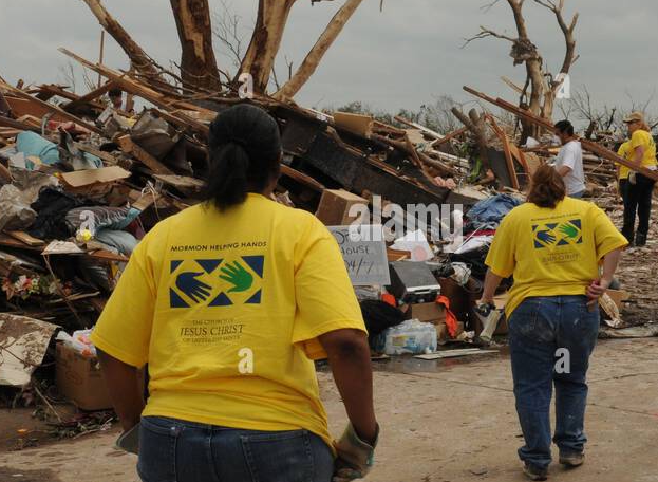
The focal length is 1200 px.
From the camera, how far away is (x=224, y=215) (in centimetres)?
312

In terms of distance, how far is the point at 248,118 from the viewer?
125 inches

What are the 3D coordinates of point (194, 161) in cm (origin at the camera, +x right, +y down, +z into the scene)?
(-149, -89, 1356)

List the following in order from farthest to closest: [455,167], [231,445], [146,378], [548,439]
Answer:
[455,167] > [548,439] > [146,378] > [231,445]

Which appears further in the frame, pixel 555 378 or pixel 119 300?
pixel 555 378

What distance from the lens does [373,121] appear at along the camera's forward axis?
609 inches

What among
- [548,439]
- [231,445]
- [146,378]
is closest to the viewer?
[231,445]

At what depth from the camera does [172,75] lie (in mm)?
15987

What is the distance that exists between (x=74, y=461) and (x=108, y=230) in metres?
3.29

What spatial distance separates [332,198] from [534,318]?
6.29m

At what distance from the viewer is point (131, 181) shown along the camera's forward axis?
1254cm

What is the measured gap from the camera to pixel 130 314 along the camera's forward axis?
319cm

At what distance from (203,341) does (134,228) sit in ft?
27.6

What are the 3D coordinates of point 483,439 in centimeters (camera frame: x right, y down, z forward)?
(101, 130, 779)

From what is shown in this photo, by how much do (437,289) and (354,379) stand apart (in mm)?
8456

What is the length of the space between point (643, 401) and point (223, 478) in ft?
20.3

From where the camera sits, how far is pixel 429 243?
13.7 m

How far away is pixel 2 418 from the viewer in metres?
8.90

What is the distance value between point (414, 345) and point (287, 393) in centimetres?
798

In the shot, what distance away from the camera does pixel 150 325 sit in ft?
10.5

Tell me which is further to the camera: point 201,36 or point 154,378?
point 201,36

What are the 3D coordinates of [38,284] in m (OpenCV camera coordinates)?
(-2.37, 0.36, 9.98)

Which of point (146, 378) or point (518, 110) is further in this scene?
point (518, 110)
